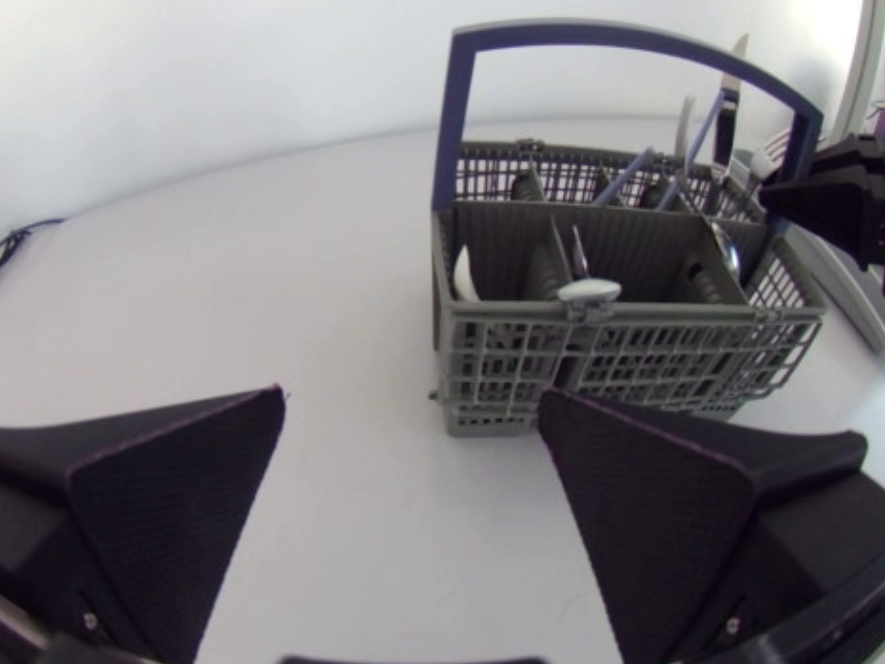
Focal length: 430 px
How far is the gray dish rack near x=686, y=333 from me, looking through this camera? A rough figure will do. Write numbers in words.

one hundred seventy-six millimetres

